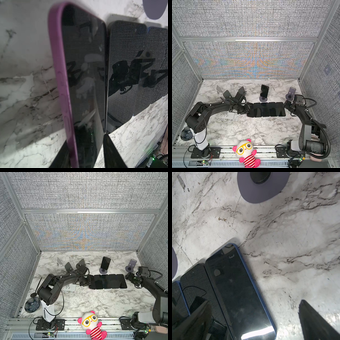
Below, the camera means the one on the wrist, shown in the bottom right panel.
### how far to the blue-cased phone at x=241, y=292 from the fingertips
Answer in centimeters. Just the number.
6.6

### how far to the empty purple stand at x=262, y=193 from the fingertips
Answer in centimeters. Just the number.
14.5

